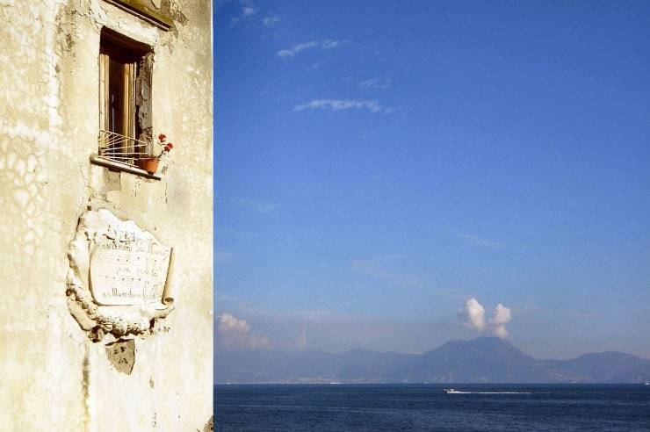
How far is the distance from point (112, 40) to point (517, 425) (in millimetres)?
73767

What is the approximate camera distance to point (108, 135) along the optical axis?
8.14 m

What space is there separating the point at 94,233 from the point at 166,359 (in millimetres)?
1642

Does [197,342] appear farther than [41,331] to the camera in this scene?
Yes

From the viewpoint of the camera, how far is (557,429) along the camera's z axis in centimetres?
7225

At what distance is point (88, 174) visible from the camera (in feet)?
24.9

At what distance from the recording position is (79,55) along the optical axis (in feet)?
25.1

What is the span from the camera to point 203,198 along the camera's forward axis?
9.02 meters

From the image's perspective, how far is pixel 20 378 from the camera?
6793 mm

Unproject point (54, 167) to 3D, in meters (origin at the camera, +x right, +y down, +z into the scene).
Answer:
(-2.37, -0.43, 7.25)

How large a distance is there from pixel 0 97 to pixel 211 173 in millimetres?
2769

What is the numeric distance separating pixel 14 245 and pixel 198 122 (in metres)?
2.81

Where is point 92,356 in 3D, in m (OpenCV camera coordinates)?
(-2.11, 1.28, 7.51)

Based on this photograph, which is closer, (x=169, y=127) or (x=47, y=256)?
(x=47, y=256)

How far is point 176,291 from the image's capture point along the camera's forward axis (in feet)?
27.7

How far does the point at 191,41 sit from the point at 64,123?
7.14 feet

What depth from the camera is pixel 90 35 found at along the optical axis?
7797mm

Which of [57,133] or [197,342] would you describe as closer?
[57,133]

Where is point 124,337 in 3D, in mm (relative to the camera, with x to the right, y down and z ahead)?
(-1902, 1153, 7848)

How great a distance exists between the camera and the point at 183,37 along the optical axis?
8977 mm

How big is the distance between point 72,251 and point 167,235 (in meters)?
1.30
